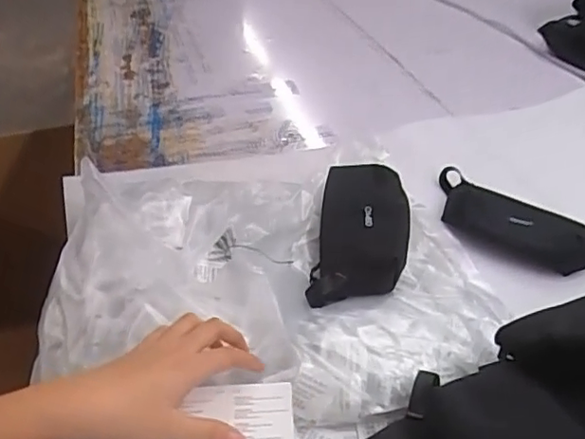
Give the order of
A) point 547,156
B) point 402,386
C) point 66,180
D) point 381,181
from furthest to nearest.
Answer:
point 547,156 > point 66,180 > point 381,181 > point 402,386

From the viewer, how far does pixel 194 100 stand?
103.5 centimetres

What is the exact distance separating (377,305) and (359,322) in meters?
0.034

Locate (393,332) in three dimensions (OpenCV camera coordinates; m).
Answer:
(0.093, 0.105, 0.545)

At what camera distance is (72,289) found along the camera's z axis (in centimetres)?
55.3

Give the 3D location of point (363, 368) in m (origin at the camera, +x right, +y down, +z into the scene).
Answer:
(0.061, 0.129, 0.507)

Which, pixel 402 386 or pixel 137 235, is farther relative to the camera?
pixel 137 235

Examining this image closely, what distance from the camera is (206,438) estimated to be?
0.419 metres

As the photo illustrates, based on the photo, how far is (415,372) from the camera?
51.6 centimetres

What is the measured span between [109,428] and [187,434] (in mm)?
58

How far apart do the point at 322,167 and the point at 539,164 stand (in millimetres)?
492

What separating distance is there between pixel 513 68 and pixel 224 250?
0.873 meters

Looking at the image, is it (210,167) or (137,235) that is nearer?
(137,235)

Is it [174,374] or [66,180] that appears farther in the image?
[66,180]

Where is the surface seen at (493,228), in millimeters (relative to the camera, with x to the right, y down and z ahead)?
(239, 11, 705)

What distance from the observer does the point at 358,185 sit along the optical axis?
27.29 inches

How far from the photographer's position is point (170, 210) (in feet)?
2.136

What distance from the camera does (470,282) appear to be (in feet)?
1.997

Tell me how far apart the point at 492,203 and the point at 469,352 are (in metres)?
0.254

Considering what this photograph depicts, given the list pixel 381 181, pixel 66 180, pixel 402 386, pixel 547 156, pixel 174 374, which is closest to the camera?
pixel 174 374

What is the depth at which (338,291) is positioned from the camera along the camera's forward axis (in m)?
0.578

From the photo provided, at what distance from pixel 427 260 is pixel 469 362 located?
0.428ft

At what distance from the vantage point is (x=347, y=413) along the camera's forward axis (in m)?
0.492
